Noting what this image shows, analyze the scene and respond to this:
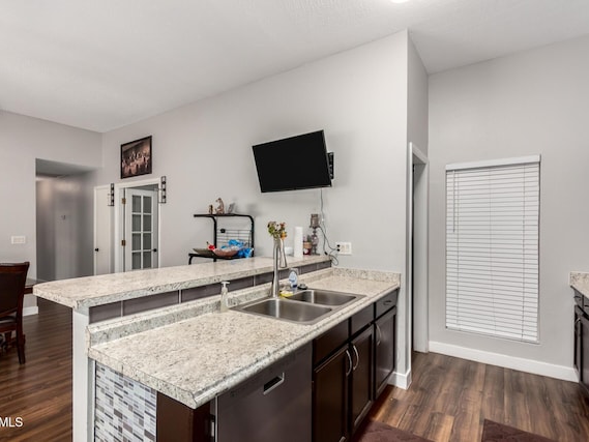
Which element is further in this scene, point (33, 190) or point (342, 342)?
point (33, 190)

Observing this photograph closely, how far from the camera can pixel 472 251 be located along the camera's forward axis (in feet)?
10.7

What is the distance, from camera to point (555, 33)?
9.09ft

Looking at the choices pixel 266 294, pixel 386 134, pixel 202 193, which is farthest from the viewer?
pixel 202 193

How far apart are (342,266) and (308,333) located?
1626 millimetres

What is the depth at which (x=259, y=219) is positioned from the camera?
141 inches

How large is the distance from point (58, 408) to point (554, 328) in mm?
4015

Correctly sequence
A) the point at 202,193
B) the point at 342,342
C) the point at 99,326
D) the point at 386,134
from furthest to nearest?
the point at 202,193
the point at 386,134
the point at 342,342
the point at 99,326

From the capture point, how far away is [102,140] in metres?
5.49

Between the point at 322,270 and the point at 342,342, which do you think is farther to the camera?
the point at 322,270

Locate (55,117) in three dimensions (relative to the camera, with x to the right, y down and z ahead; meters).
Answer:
(-3.56, -1.54, 4.66)

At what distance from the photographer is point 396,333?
2750 mm

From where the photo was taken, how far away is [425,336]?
3.41 metres

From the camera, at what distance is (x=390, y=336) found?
2.60 metres

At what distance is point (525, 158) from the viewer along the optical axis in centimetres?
301

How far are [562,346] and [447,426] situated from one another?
1.49 metres

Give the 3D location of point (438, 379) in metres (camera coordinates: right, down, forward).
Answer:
(1.23, 1.36, 2.83)

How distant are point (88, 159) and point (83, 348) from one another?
16.6 feet

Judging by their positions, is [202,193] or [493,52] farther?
[202,193]

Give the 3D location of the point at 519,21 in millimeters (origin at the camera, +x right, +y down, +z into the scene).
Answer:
(1738, -1552, 2593)

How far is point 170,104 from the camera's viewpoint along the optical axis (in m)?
4.27

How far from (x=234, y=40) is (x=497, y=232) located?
3.00 m

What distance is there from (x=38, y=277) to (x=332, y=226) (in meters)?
7.16
